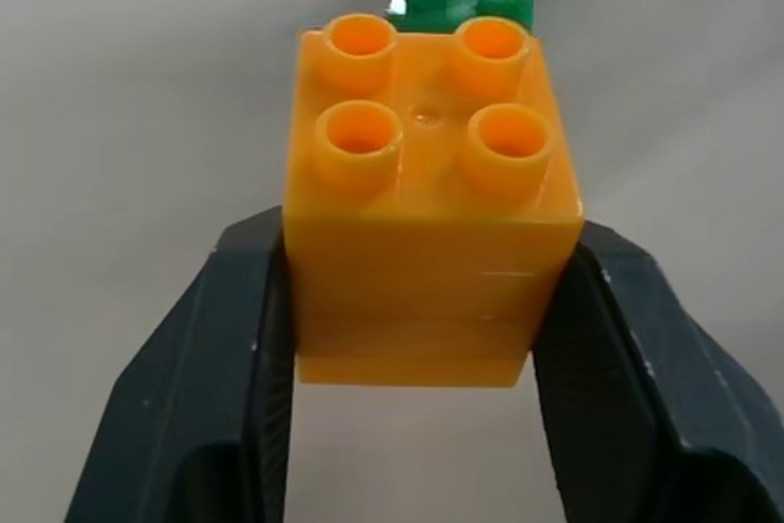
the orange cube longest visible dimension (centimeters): 4.5
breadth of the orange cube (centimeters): 3.2
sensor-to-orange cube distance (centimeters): 7.5
